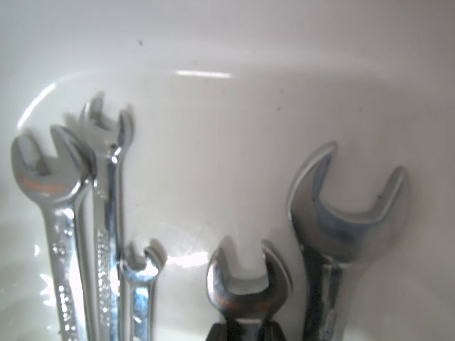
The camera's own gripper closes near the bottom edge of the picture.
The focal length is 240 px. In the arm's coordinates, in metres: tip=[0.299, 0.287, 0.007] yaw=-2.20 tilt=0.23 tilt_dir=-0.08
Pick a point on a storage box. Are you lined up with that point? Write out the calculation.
Storage box: at (266, 41)
Where the gripper would land: (240, 336)
Gap right in the picture ≈ 0.007 m
Gap up in the picture ≈ 0.096 m
Picture right, in the arm's axes = (cos(yaw), sin(yaw)) = (cos(-2.20), sin(-2.20)) = (-0.589, -0.808)
Picture up, in the arm's axes = (-sin(yaw), cos(yaw)) = (0.808, -0.589)
Move = gap right × picture right + gap up × picture up = 0.007 × (-0.589, -0.808) + 0.096 × (0.808, -0.589) = (0.073, -0.062) m
Target = tip + move = (0.299, 0.287) + (0.073, -0.062) = (0.372, 0.225) m
Distance to move = √(0.073² + (-0.062)²) = 0.096 m
Lined up (within 0.02 m)? 0.096 ≥ 0.02, so no
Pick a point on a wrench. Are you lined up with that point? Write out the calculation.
Wrench: at (246, 283)
Where the gripper would land: (240, 336)
Gap right in the picture ≈ 0.003 m
Gap up in the picture ≈ 0.025 m
Picture right, in the arm's axes = (cos(yaw), sin(yaw)) = (cos(-2.20), sin(-2.20)) = (-0.589, -0.808)
Picture up, in the arm's axes = (-sin(yaw), cos(yaw)) = (0.808, -0.589)
Move = gap right × picture right + gap up × picture up = 0.003 × (-0.589, -0.808) + 0.025 × (0.808, -0.589) = (0.018, -0.017) m
Target = tip + move = (0.299, 0.287) + (0.018, -0.017) = (0.317, 0.270) m
Distance to move = √(0.018² + (-0.017)²) = 0.025 m
Lined up (within 0.02 m)? 0.025 ≥ 0.02, so no
